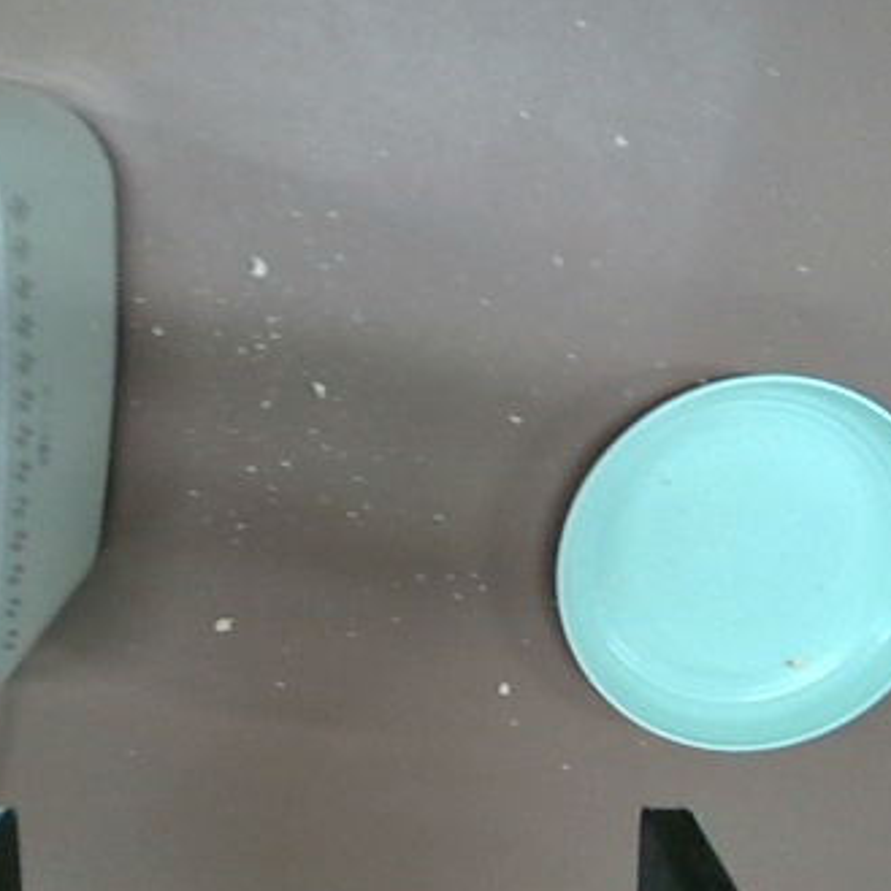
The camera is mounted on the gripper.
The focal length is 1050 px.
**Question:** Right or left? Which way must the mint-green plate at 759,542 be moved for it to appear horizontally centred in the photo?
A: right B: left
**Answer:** B: left

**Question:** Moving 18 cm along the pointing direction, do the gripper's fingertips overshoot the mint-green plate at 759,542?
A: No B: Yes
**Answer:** A: No

